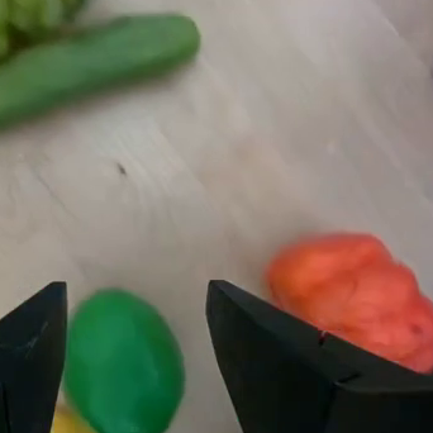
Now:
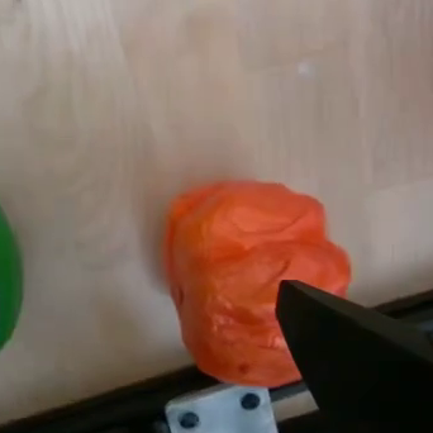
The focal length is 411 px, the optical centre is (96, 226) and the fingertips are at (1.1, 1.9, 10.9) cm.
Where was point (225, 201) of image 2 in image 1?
[303, 254]
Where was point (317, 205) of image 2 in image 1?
[369, 237]
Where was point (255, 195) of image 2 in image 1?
[321, 243]
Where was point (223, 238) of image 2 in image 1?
[308, 279]
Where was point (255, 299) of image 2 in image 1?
[344, 313]
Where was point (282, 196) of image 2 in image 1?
[342, 238]
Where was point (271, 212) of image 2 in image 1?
[336, 251]
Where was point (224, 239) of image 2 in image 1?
[309, 279]
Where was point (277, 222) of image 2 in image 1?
[341, 257]
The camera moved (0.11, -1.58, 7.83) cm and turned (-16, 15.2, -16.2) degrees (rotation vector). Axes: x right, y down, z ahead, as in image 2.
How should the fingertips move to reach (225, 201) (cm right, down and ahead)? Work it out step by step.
Same point in image 1: (303, 254)
Lens distortion: small
Corrected for the turn = (303, 254) rotated by (16, -15.2, 16.2) degrees = (182, 179)
Disparity in x = 182 − 225 = -43 px
Pixels from centre = 182 − 96 = 86 px
Depth = (focal length × move right − pixels from centre × move ahead) ÷ disparity = (411 × 0.11 − 86 × 7.83) ÷ (-43) = (45.21 − 673.38) ÷ (-43) = -628.17 ÷ (-43) = 14.6 cm
Right of the camera = (x − centre x) × depth ÷ focal length = (225 − 96) × 14.6 ÷ 411 = 4.6 cm
Down from the camera = (y − centre y) × depth ÷ focal length = (201 − 226) × 14.6 ÷ 411 = -0.9 cm
From the fingertips = (right, down, depth) − fingertips = (4.6, -0.9, 14.6) − (1.1, 1.9, 10.9) = (3.5, -2.8, 3.7) cm
Would closing now pinch that exact spot? no
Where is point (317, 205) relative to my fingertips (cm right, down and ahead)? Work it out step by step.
Same point in image 1: (369, 237)
Lens distortion: small
Corrected for the turn = (369, 237) rotated by (16, -15.2, 16.2) degrees = (238, 181)
Disparity in x = 238 − 317 = -79 px
Pixels from centre = 238 − 96 = 142 px
Depth = (focal length × move right − pixels from centre × move ahead) ÷ disparity = (411 × 0.11 − 142 × 7.83) ÷ (-79) = (45.21 − 1111.86) ÷ (-79) = -1066.65 ÷ (-79) = 13.5 cm
Right of the camera = (x − centre x) × depth ÷ focal length = (317 − 96) × 13.5 ÷ 411 = 7.3 cm
Down from the camera = (y − centre y) × depth ÷ focal length = (205 − 226) × 13.5 ÷ 411 = -0.7 cm
From the fingertips = (right, down, depth) − fingertips = (7.3, -0.7, 13.5) − (1.1, 1.9, 10.9) = (6.2, -2.6, 2.6) cm
Would closing now pinch that exact spot? no
